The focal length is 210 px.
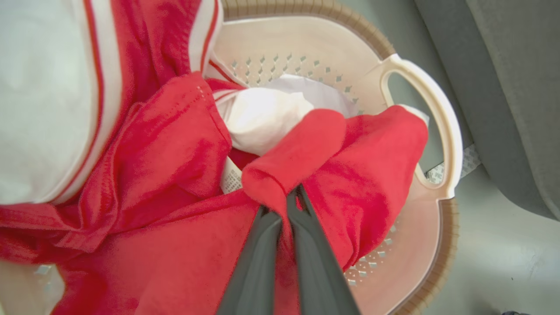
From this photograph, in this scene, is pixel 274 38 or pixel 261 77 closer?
pixel 274 38

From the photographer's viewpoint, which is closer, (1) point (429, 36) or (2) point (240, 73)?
(2) point (240, 73)

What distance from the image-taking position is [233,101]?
0.459ft

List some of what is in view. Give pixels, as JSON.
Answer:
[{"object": "clothing", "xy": [175, 153]}, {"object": "printed label", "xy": [229, 175]}]

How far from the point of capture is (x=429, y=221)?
0.493ft

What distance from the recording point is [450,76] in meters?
0.292

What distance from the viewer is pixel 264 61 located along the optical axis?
0.196 meters

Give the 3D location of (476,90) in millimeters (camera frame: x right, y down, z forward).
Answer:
(257, -101, 270)

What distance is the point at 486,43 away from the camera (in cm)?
23.8

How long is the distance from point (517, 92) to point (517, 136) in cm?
5.4

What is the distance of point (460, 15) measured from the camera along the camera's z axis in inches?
9.81

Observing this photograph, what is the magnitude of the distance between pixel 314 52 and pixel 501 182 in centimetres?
34.0

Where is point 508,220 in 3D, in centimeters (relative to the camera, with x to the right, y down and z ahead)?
(44.4, 10.4, 39.5)

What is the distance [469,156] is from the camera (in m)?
0.329

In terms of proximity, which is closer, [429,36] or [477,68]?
[477,68]

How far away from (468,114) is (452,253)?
0.261 metres

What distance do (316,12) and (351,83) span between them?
59mm

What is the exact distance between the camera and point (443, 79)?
311 millimetres
